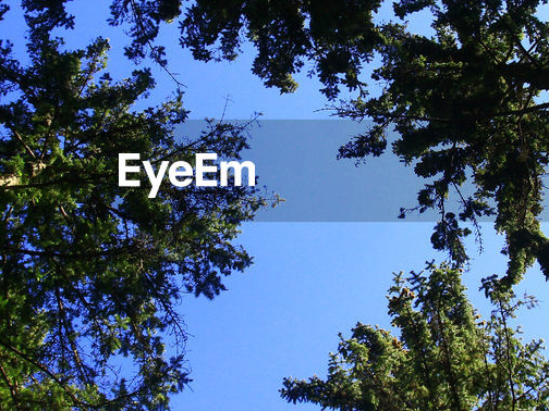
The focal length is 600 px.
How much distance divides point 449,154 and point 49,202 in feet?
20.7

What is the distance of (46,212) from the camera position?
630cm

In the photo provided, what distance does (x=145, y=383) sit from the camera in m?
7.00

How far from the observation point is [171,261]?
7.60 meters

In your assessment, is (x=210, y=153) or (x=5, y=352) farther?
(x=210, y=153)

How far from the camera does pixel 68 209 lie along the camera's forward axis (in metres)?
6.94

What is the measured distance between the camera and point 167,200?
309 inches

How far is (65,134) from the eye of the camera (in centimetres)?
809

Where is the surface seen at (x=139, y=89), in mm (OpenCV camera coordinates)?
(-1834, -1616, 8203)

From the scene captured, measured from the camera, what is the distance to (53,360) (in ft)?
22.5

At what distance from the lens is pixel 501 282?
7533mm

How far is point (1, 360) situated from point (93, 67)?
14.9 feet

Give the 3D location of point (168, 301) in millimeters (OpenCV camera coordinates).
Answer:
(-1290, 1160, 7487)

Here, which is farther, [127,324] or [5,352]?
[127,324]

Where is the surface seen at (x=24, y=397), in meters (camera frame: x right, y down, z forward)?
(-2.47, 1.89, 6.17)

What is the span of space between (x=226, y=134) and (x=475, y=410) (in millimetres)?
4955

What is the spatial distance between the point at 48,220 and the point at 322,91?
14.3 ft

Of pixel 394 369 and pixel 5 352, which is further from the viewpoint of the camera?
pixel 394 369

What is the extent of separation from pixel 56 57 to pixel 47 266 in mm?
2485

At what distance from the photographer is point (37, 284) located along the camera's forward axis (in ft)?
21.7

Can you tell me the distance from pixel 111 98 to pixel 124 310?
2919 millimetres
